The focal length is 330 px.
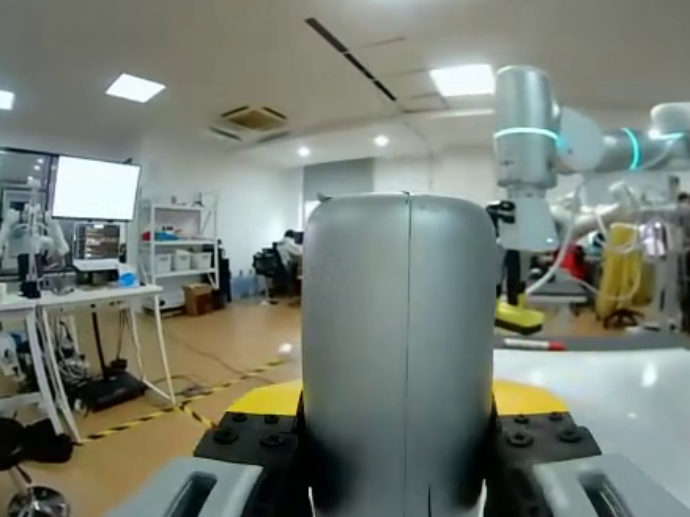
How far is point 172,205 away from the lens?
4123 millimetres

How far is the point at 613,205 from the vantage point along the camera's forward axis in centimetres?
114.3

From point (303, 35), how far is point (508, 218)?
2.566 meters

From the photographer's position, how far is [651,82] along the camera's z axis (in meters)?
1.881

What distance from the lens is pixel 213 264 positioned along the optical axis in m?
4.754

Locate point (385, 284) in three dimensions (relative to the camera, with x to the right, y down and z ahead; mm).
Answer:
(9, 6, 73)

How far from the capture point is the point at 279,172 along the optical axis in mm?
5746

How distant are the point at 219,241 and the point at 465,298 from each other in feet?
17.338

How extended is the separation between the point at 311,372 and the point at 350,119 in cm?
440.3

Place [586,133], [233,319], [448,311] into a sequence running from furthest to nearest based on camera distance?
[233,319] → [586,133] → [448,311]

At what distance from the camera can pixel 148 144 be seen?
3.970 metres

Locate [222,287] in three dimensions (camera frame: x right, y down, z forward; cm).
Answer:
(-188.1, 45.4, 487.0)

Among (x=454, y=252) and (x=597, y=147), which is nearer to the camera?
(x=454, y=252)

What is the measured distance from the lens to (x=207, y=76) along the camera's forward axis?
276.6 centimetres

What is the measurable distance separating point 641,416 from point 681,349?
354mm

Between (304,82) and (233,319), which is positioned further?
(233,319)

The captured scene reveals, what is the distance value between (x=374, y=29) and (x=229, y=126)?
8.955 feet

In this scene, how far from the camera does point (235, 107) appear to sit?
3596 mm

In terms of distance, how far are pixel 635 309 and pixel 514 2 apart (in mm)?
3369

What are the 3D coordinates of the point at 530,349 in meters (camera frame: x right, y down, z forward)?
(0.394, 0.205, 0.627)

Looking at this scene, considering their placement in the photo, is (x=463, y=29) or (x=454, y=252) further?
(x=463, y=29)

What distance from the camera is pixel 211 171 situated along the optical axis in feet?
15.716

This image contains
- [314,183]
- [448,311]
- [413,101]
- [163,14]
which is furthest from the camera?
[314,183]
